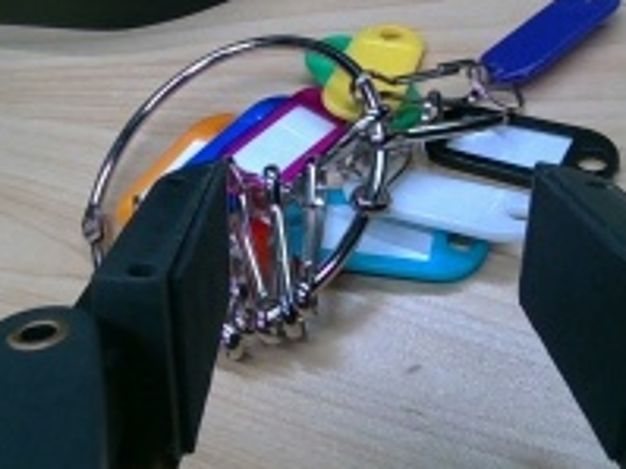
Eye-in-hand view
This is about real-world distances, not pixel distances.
### Measure the spot at (479, 89) to the spot at (262, 17), straight line.
Approx. 94 millimetres

### What's the camera's distance to the spot at (463, 442)?
Approx. 131 millimetres

### From where this photo was taken, how far away is the spot at (441, 105)?
Approx. 170 millimetres

### I need to know which of the spot at (48, 259) and the spot at (146, 376) is farther from the camera.
The spot at (48, 259)

